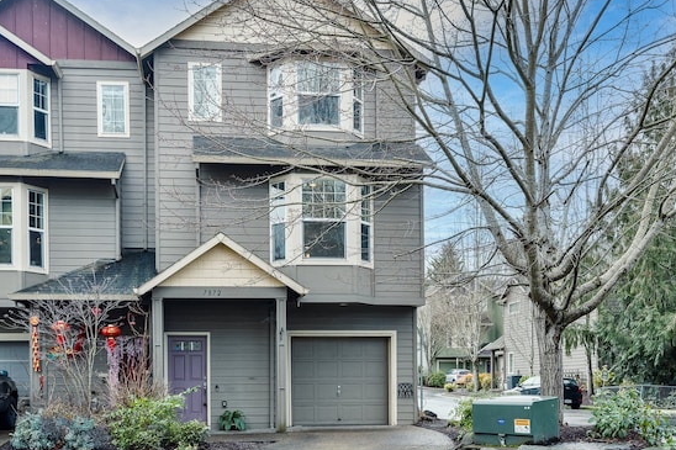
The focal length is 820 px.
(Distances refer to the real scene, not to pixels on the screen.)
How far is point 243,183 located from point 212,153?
98cm

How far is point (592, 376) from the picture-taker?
32.7 meters

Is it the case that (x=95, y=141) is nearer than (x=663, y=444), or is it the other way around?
(x=663, y=444)

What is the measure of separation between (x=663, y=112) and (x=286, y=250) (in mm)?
8511

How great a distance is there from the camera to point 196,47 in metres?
18.9

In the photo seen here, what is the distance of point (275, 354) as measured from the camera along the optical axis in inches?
724

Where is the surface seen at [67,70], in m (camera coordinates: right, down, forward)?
(-6.42, -3.66, 19.48)

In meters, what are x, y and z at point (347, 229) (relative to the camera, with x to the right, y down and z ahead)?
(0.21, 0.11, 18.54)

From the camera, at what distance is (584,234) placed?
1235cm

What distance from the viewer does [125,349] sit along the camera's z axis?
17.6m

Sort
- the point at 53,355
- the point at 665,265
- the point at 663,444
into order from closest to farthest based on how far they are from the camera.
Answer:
the point at 663,444
the point at 53,355
the point at 665,265

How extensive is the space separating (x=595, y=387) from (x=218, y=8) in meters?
22.8

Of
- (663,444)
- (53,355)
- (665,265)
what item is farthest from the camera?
(665,265)

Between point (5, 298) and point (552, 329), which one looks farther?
point (5, 298)

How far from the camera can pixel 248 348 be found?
61.6 ft

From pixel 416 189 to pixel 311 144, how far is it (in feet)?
8.78

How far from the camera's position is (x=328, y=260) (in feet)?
60.4

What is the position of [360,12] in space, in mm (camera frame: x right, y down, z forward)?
(356, -3315, 12846)

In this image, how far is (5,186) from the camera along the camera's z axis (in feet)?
59.8

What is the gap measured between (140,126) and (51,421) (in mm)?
7856

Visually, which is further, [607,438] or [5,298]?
[5,298]

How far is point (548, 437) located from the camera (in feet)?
41.6

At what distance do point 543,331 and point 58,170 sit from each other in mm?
10833
